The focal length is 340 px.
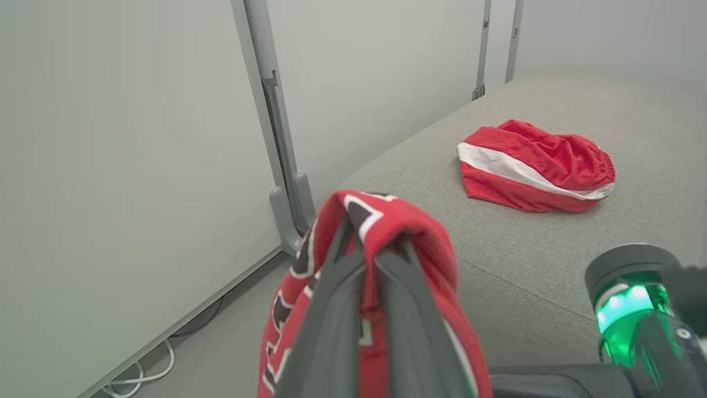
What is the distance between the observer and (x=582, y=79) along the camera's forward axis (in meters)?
0.935

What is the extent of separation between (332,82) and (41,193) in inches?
23.95

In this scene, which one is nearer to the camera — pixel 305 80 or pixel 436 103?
pixel 305 80

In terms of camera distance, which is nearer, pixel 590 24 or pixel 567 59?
pixel 590 24

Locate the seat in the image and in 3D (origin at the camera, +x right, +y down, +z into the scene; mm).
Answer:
[631, 130], at (559, -138, 616)

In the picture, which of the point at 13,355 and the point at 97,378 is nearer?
the point at 13,355

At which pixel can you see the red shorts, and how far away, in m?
(533, 167), 0.444 m

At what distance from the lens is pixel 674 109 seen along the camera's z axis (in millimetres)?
727

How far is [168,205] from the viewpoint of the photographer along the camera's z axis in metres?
0.651

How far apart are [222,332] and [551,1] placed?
1.479 meters

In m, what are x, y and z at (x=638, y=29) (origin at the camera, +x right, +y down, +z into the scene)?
(0.924, -0.551, 0.966)

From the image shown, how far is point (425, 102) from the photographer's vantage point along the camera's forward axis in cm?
121.5

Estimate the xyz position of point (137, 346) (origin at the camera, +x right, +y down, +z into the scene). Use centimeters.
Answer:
(-42.2, 28.9, 68.8)

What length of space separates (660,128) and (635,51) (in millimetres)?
589

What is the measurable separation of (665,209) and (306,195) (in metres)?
0.745

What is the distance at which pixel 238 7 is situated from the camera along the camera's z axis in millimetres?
631

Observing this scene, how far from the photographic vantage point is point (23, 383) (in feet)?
1.812

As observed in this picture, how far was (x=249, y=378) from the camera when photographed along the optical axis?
69.9 centimetres

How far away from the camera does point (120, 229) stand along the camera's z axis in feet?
1.967
